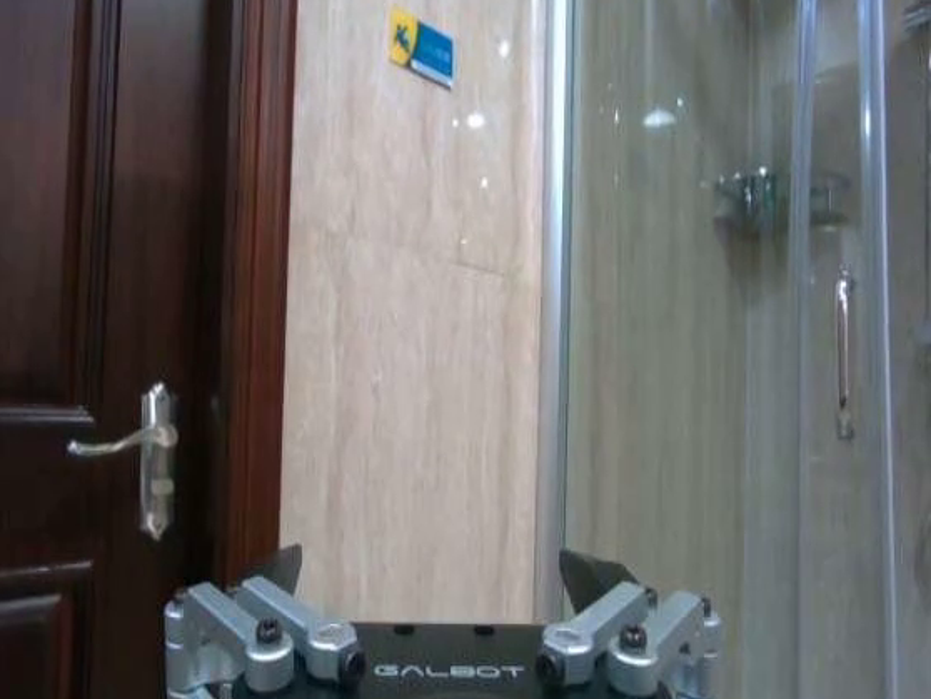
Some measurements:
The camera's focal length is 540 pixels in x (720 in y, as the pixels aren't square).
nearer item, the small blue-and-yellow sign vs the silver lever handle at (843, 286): the silver lever handle
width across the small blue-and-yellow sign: 3 inches
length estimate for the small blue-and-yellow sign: 5 inches
